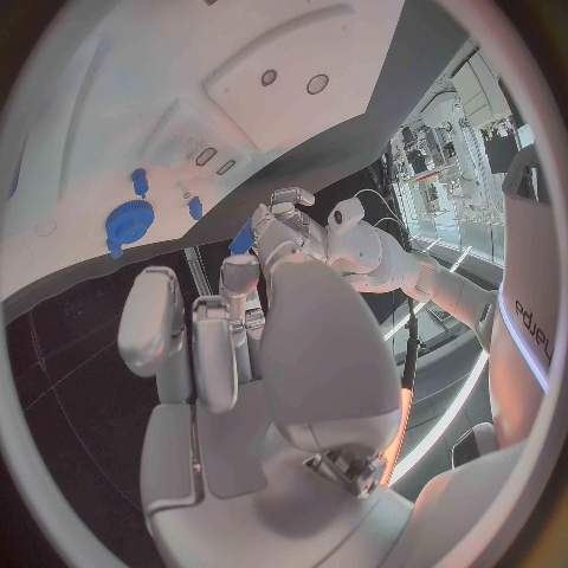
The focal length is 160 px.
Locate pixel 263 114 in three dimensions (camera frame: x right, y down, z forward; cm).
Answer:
(-1.4, -12.6, 11.5)

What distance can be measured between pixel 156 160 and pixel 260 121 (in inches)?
3.92

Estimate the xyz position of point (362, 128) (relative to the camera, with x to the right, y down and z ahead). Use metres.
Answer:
(0.155, -0.229, 0.215)

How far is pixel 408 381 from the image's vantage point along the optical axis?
424 mm

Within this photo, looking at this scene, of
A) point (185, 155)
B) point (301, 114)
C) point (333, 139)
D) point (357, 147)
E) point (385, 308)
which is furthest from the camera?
point (385, 308)

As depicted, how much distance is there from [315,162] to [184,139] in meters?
0.284

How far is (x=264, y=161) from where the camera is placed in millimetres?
213

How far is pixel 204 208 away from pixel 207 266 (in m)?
0.829

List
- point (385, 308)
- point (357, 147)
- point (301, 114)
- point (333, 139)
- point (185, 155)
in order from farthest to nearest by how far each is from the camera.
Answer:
point (385, 308)
point (357, 147)
point (333, 139)
point (301, 114)
point (185, 155)

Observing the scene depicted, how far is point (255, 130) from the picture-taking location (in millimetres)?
132

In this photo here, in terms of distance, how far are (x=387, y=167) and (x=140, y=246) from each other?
0.792 meters

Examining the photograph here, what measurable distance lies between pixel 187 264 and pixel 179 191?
733 mm

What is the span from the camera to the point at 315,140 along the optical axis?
21.3 cm

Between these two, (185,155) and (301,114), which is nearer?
(185,155)

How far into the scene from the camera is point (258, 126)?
12.8 cm

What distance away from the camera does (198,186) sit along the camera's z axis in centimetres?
18.2

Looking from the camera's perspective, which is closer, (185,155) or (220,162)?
(185,155)

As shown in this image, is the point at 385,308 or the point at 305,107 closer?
the point at 305,107

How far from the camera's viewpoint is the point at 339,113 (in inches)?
6.01

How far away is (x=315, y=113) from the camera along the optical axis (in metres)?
0.141

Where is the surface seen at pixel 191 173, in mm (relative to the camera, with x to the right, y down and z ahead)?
(-94, -95, 139)

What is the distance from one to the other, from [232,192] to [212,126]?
0.533ft

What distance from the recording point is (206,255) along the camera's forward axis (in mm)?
1004
